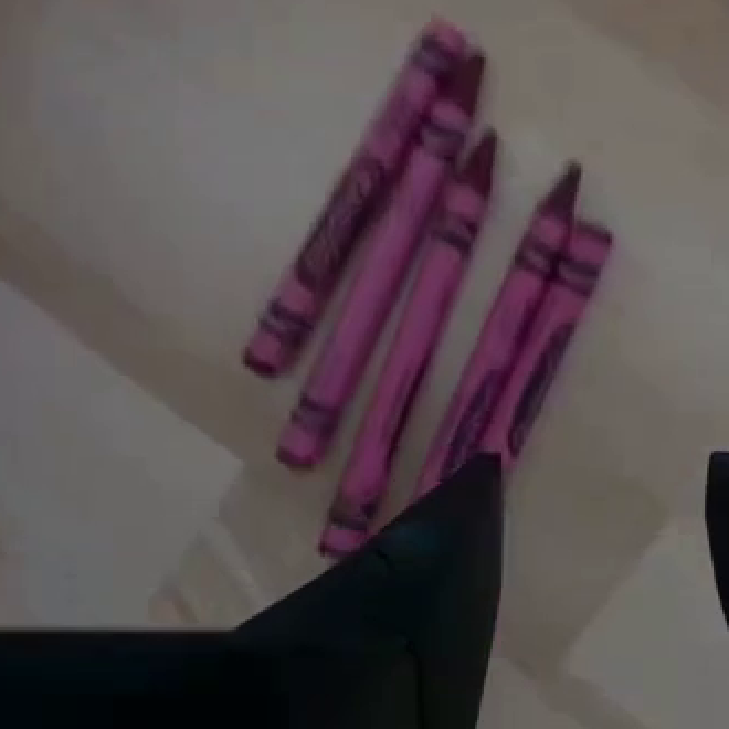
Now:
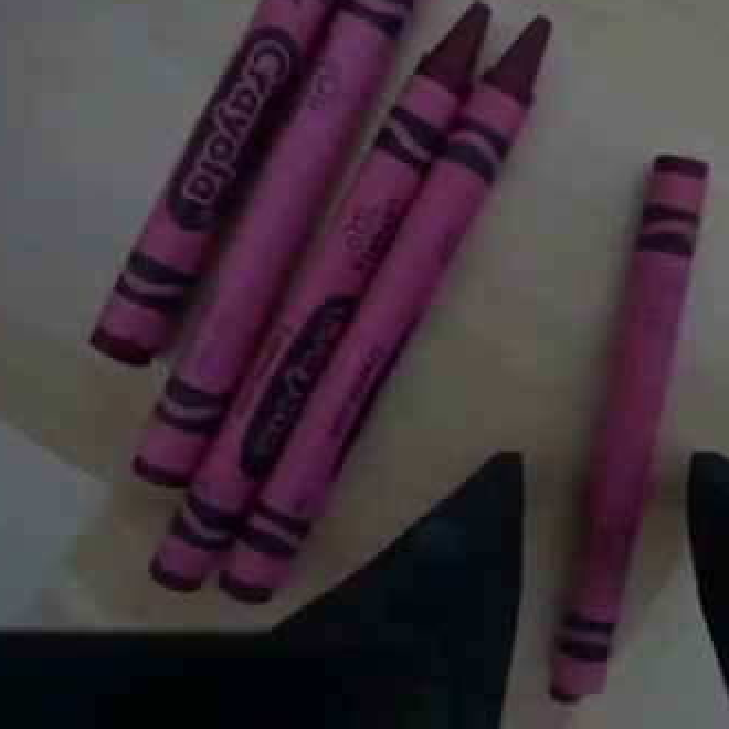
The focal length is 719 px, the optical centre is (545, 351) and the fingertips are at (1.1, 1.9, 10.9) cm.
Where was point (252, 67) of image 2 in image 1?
[355, 186]
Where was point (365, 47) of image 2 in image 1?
[432, 172]
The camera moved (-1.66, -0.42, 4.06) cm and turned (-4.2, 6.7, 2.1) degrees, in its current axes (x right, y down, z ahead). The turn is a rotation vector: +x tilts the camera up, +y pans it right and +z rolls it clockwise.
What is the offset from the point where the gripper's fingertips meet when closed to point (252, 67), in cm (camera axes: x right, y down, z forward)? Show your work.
In image 1: (355, 186)
Lens distortion: small
With the camera's turn undone = (355, 186) rotated by (4.2, -6.7, -2.1) degrees = (249, 131)
Shift in y = 131 - 67 = 64 px
Pixels from centre = 131 - 351 = -220 px
Depth = (focal length * move down - pixels from centre * move ahead) / shift = (719 * (-0.42) - (-220) * 4.06) / 64 = (-301.98 - (-893.2)) / 64 = 591.22 / 64 = 9.2 cm
Right of the camera = (x - centre x) * depth / focal length = (252 - 545) * 9.2 / 719 = -3.7 cm
Down from the camera = (y - centre y) * depth / focal length = (67 - 351) * 9.2 / 719 = -3.6 cm
Offset = (right, down, depth) - fingertips = (-3.7, -3.6, 9.2) - (1.1, 1.9, 10.9) = (-4.8, -5.5, -1.7) cm
Would the fingertips close on that exact spot? no
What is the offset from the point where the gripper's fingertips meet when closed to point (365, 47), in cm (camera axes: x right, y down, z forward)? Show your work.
In image 1: (432, 172)
Lens distortion: small
With the camera's turn undone = (432, 172) rotated by (4.2, -6.7, -2.1) degrees = (332, 115)
Shift in y = 115 - 47 = 68 px
Pixels from centre = 115 - 351 = -236 px
Depth = (focal length * move down - pixels from centre * move ahead) / shift = (719 * (-0.42) - (-236) * 4.06) / 68 = (-301.98 - (-958.16)) / 68 = 656.18 / 68 = 9.6 cm
Right of the camera = (x - centre x) * depth / focal length = (365 - 545) * 9.6 / 719 = -2.4 cm
Down from the camera = (y - centre y) * depth / focal length = (47 - 351) * 9.6 / 719 = -4.1 cm
Offset = (right, down, depth) - fingertips = (-2.4, -4.1, 9.6) - (1.1, 1.9, 10.9) = (-3.5, -6.0, -1.3) cm
Would the fingertips close on that exact spot? no
